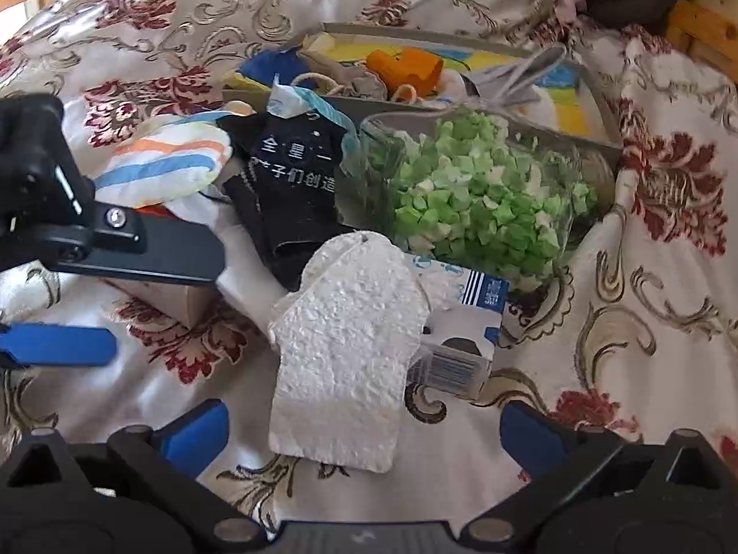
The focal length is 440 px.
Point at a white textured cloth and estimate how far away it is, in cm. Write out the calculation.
Position in the image: (348, 354)
Edges: (314, 460), (372, 232)
Apparent size = sqrt((372 - 314)**2 + (460 - 232)**2) = 235 px
True size ~ 10.0 cm
Depth = focal length * true size / apparent size = 440 * 10.0 / 235 = 18.7 cm
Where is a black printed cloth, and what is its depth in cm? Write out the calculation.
Position in the image: (295, 179)
Edges: (231, 204), (334, 198)
Apparent size = sqrt((334 - 231)**2 + (204 - 198)**2) = 103 px
True size ~ 5.8 cm
Depth = focal length * true size / apparent size = 440 * 5.8 / 103 = 24.8 cm
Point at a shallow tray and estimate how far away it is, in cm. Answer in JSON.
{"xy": [601, 97], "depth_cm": 37.3}
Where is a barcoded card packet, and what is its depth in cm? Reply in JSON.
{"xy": [452, 354], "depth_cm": 19.0}
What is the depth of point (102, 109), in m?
0.327
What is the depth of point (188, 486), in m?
0.066
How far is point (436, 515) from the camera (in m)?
0.165
